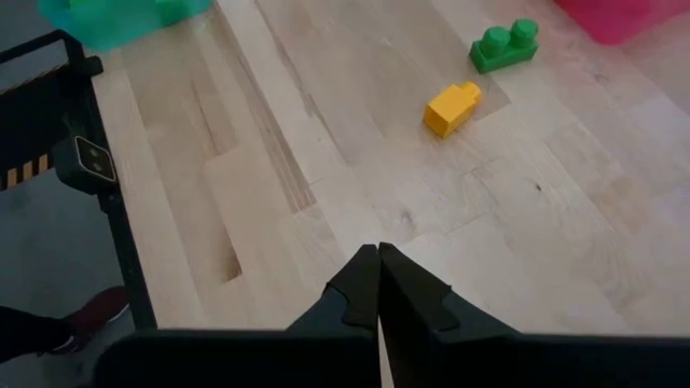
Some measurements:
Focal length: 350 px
Is the green block at (x=507, y=47) more than 30 millimetres in width? Yes
If the camera stays put, does the green block at (x=507, y=47) need to go right or left to end up horizontally centred? left
Toward which side of the image, left or right, must the yellow block at (x=451, y=107) move to be horizontally centred? left
If the robot picked up the green block at (x=507, y=47) and carried it over to the yellow block at (x=451, y=107), would it move up or down in the image? down
